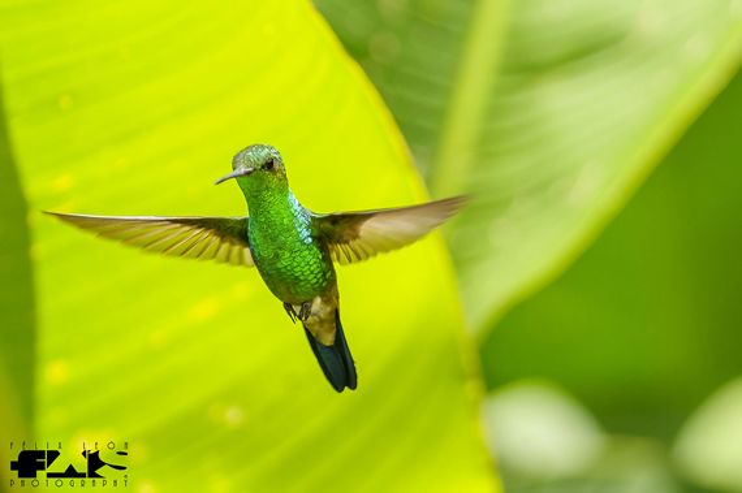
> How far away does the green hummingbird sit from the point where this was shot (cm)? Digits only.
26.1
